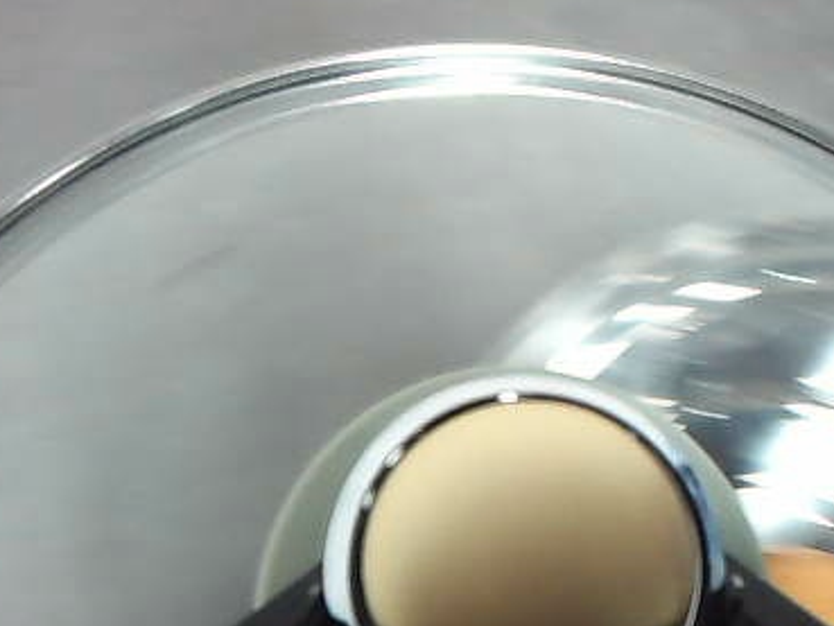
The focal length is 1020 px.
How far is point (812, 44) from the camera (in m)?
0.521
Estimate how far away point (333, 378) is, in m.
0.428
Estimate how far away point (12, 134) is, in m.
0.475
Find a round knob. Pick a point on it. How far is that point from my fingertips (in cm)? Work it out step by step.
Where the fingertips would meet: pixel (524, 585), depth ≈ 13.3 cm
Round knob: pixel (532, 536), depth ≈ 10.9 cm
Forward = object depth - fingertip depth = 10.9 - 13.3 = -2.4 cm
Right of the fingertips ≈ 0.1 cm
Down from the fingertips ≈ -1.0 cm
Straight-line distance = √(forward² + right² + down²) = √((-2.4)² + 0.1² + (-1.0)²) = 2.6 cm
